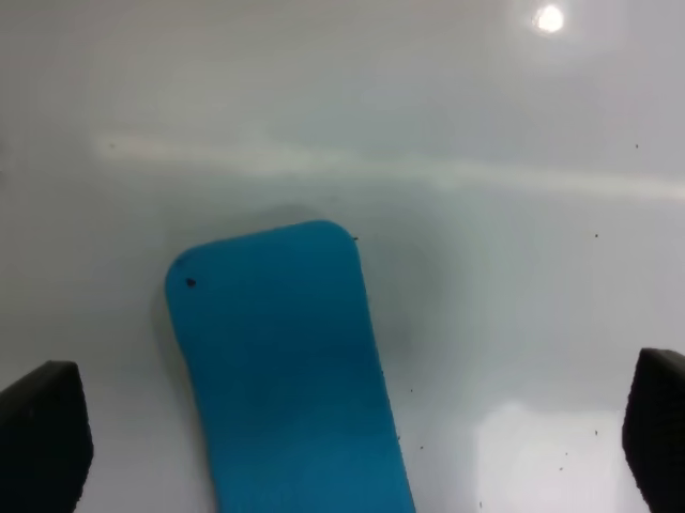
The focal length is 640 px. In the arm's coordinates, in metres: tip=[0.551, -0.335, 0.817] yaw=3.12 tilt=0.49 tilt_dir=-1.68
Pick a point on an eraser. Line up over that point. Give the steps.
Eraser: pixel (288, 373)
Spot straight below the gripper: (347, 394)
Offset right in the picture: about -0.016 m
Offset up in the picture: about 0.006 m
Picture right, in the arm's axes = (cos(yaw), sin(yaw)) = (cos(3.12), sin(3.12)) = (-1.000, 0.022)
Picture up, in the arm's axes = (-sin(yaw), cos(yaw)) = (-0.022, -1.000)
Move = offset right * picture right + offset up * picture up = -0.016 * (-1.000, 0.022) + 0.006 * (-0.022, -1.000) = (0.016, -0.006) m
Target = tip + move = (0.551, -0.335) + (0.016, -0.006) = (0.567, -0.341) m
Distance to move = sqrt(0.016^2 + (-0.006)^2) = 0.017 m
Lined up already (within 0.02 m)? 0.017 < 0.02, so yes
